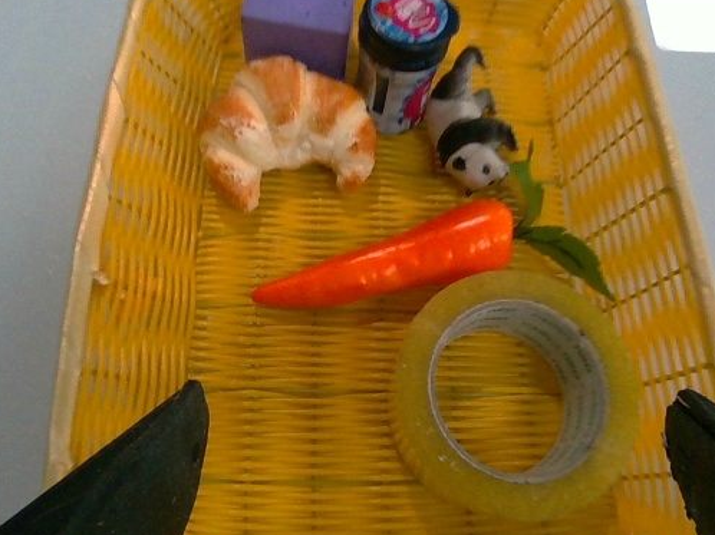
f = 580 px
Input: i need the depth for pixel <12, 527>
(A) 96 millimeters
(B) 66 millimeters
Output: B
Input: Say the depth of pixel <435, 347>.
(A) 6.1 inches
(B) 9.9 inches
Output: B
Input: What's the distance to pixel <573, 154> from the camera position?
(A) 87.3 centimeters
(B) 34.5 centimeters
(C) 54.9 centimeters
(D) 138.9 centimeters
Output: B
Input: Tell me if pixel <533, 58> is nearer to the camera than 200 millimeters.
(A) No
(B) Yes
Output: A
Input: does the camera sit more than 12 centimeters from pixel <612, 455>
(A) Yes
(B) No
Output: A
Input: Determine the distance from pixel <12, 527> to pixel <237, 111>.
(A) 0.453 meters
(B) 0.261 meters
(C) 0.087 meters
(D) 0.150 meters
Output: B
